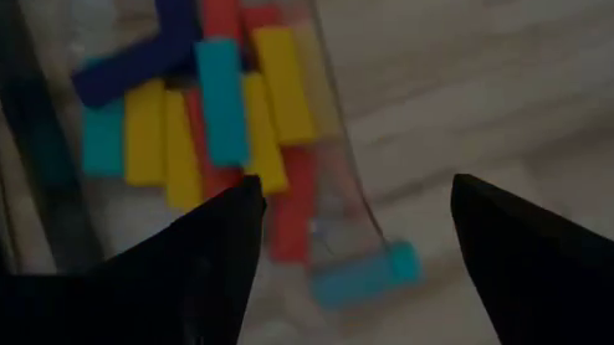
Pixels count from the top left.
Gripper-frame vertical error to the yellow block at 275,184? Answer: 0.064 m down
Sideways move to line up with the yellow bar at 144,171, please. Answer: 0.125 m to the left
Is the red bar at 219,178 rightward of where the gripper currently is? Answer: No
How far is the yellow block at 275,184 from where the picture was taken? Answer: 0.251 m
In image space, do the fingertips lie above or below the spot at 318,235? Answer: Above
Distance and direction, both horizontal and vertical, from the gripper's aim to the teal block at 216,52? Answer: 0.077 m to the left and 0.014 m up
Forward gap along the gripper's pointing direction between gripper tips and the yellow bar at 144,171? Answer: 0.132 m
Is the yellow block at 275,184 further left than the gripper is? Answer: Yes
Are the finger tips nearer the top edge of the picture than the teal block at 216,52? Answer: No
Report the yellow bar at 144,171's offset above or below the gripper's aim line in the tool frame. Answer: 0.058 m down
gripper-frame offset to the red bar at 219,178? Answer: 0.078 m to the left, 0.061 m down and 0.130 m forward
